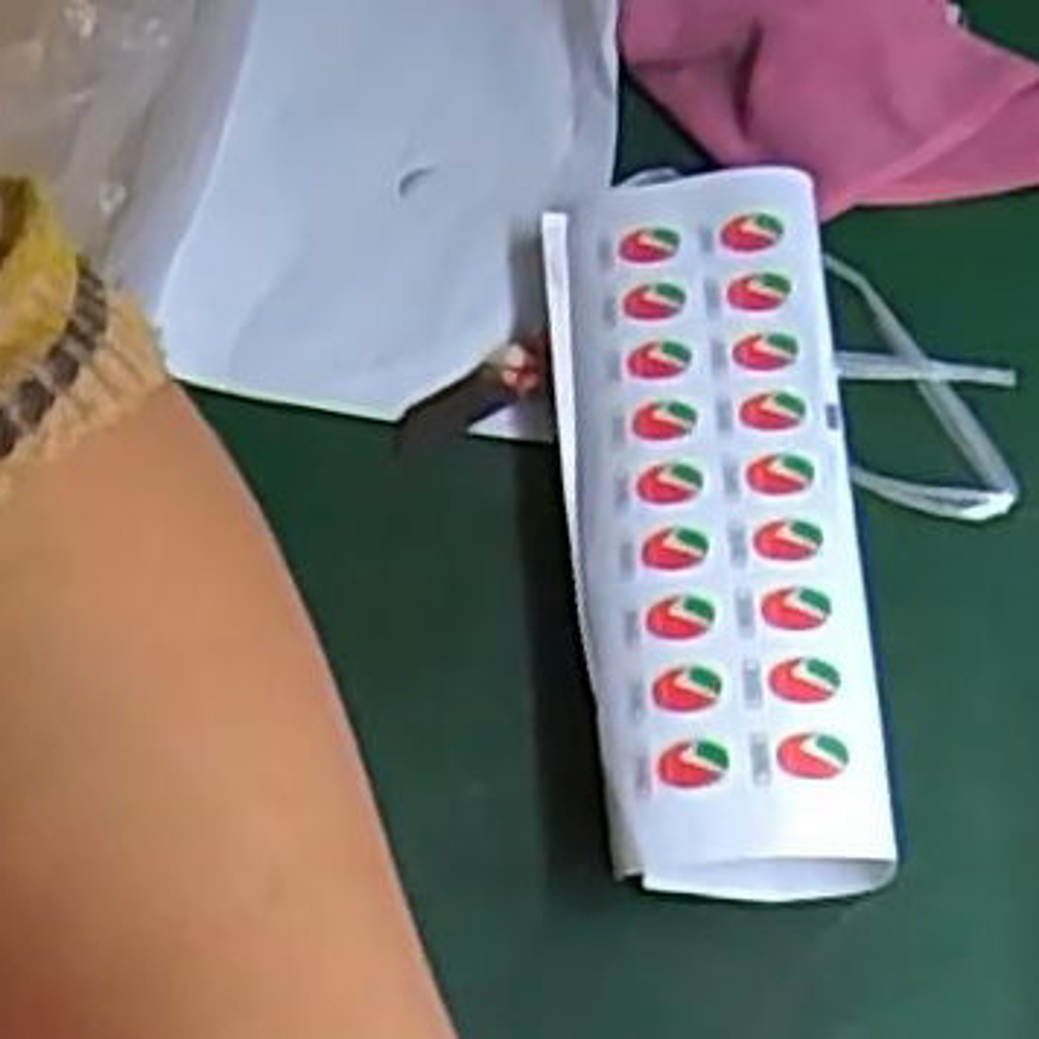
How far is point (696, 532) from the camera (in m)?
0.542
